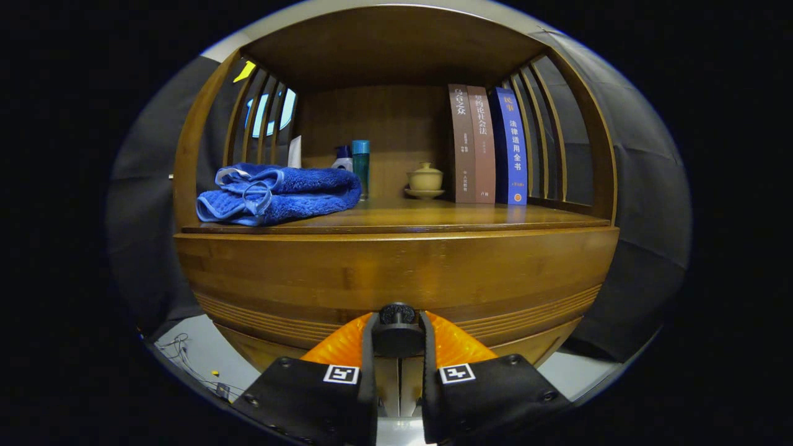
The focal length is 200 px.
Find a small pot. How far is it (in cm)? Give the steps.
Location: (425, 178)
Endpoints: (407, 176), (442, 176)
Size in the image = 442 - 407 = 35 px
Physical size ≈ 6.8 cm
Depth = focal length × physical size / size in the image = 200 × 6.8 / 35 = 38.9 cm
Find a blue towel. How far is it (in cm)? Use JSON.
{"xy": [268, 194], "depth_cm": 12.7}
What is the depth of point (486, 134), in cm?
29.3
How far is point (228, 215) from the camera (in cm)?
14.0
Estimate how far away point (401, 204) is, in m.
0.304
